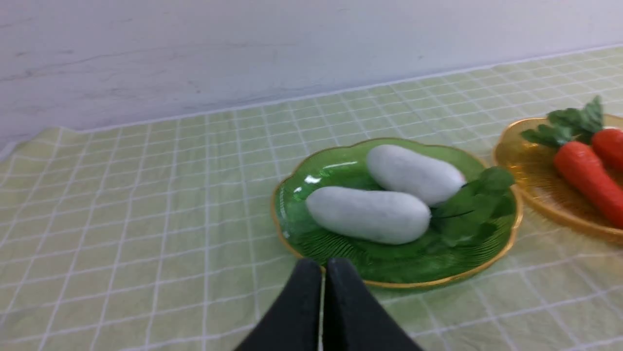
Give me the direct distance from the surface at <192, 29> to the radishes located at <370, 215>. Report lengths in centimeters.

47.9 centimeters.

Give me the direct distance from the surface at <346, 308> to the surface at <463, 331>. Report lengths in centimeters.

30.8 centimeters.

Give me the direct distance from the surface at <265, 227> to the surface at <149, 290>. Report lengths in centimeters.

13.5 centimeters.

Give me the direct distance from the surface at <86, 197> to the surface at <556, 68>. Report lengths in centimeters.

79.7 centimeters.

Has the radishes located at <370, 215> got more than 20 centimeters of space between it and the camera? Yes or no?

Yes.

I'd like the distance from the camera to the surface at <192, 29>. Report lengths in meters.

0.718 meters.

